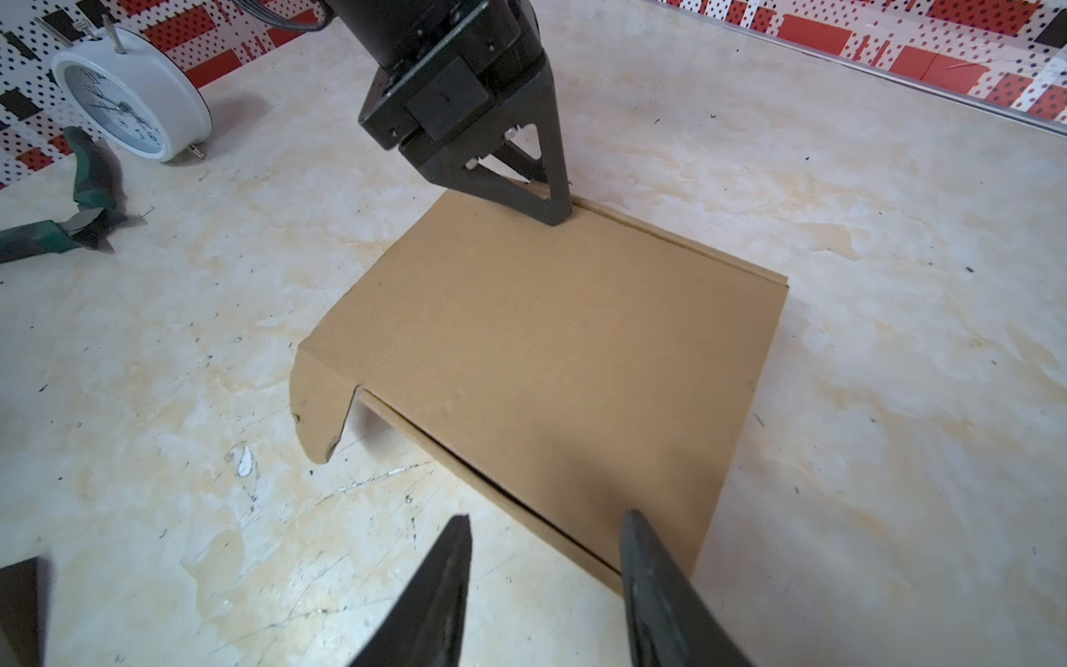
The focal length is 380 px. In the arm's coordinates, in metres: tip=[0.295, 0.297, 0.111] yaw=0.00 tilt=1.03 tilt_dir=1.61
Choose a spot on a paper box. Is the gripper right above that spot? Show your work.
Paper box: pixel (554, 346)
Going straight down, the gripper lands at: (551, 558)
Error right in the picture ≈ 0.005 m
Error up in the picture ≈ 0.079 m
Picture right, in the arm's axes = (cos(yaw), sin(yaw)) = (cos(0.00), sin(0.00)) = (1.000, 0.000)
Picture up, in the arm's axes = (-sin(yaw), cos(yaw)) = (0.000, 1.000)
Move = error right × picture right + error up × picture up = 0.005 × (1.000, 0.000) + 0.079 × (0.000, 1.000) = (0.005, 0.079) m
New position = tip + move = (0.295, 0.297) + (0.005, 0.079) = (0.300, 0.376) m
Length of the move = √(0.005² + 0.079²) = 0.079 m
Lined up (within 0.02 m)? 0.079 ≥ 0.02, so no
